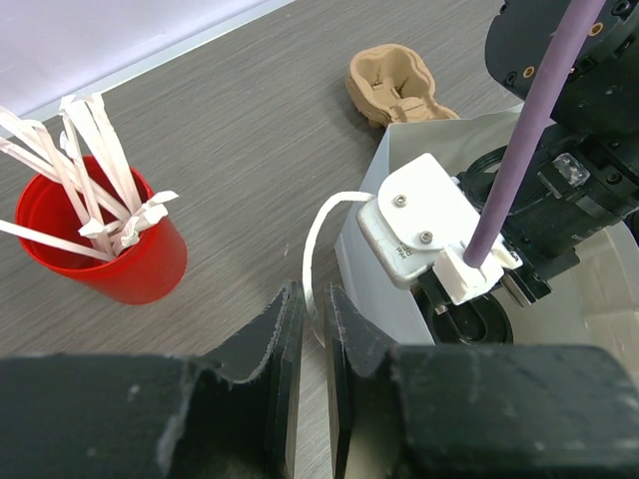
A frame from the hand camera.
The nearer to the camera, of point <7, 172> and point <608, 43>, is point <608, 43>.
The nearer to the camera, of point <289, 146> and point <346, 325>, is point <346, 325>.
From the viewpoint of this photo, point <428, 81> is fifty-two centimetres away.
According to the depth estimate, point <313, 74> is fifty-eight centimetres from the camera.
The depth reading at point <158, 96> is fifty-four centimetres.
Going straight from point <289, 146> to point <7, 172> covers thirty-five centimetres.
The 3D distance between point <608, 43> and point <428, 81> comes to forty-two centimetres.
